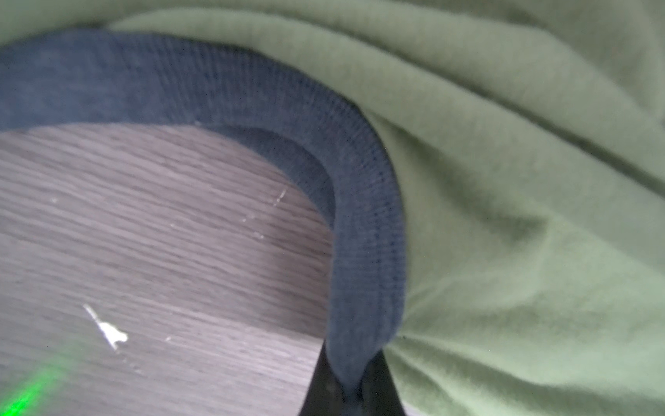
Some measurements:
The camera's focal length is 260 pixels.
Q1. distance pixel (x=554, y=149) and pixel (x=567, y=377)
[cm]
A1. Around 7.9 cm

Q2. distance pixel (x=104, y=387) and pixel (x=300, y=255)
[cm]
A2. Around 10.7 cm

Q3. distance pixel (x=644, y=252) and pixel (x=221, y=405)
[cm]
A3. Around 15.8 cm

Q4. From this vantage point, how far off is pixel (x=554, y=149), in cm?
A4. Around 6.0 cm

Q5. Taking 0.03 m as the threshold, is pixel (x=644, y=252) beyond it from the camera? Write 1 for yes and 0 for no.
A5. 1

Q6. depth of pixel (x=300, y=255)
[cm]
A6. Around 8.8 cm

